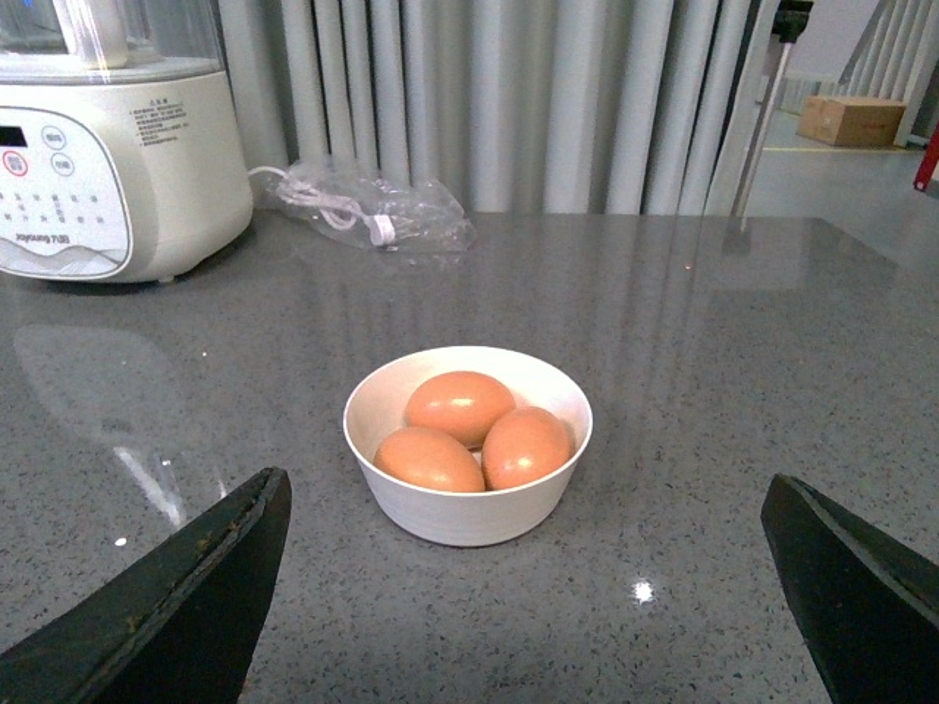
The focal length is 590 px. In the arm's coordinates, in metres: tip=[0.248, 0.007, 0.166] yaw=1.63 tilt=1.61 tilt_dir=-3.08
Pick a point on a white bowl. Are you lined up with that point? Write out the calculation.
White bowl: pixel (442, 517)
Where the gripper would land if lowered vertically: below the picture
Error right in the picture ≈ -0.024 m
Error up in the picture ≈ 0.108 m
Picture right, in the arm's axes = (cos(yaw), sin(yaw)) = (cos(1.63), sin(1.63)) = (-0.059, 0.998)
Picture up, in the arm's axes = (-sin(yaw), cos(yaw)) = (-0.998, -0.059)
Move = error right × picture right + error up × picture up = -0.024 × (-0.059, 0.998) + 0.108 × (-0.998, -0.059) = (-0.106, -0.030) m
Target = tip + move = (0.248, 0.007) + (-0.106, -0.030) = (0.142, -0.023) m
Distance to move = √((-0.106)² + (-0.030)²) = 0.110 m
Lined up (within 0.02 m)? 0.110 ≥ 0.02, so no
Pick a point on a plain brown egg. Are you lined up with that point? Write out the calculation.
Plain brown egg: pixel (426, 458)
Where the gripper would land if lowered vertically: below the picture
Error right in the picture ≈ -0.030 m
Error up in the picture ≈ 0.129 m
Picture right, in the arm's axes = (cos(yaw), sin(yaw)) = (cos(1.63), sin(1.63)) = (-0.059, 0.998)
Picture up, in the arm's axes = (-sin(yaw), cos(yaw)) = (-0.998, -0.059)
Move = error right × picture right + error up × picture up = -0.030 × (-0.059, 0.998) + 0.129 × (-0.998, -0.059) = (-0.127, -0.038) m
Target = tip + move = (0.248, 0.007) + (-0.127, -0.038) = (0.121, -0.031) m
Distance to move = √((-0.127)² + (-0.038)²) = 0.133 m
Lined up (within 0.02 m)? 0.133 ≥ 0.02, so no
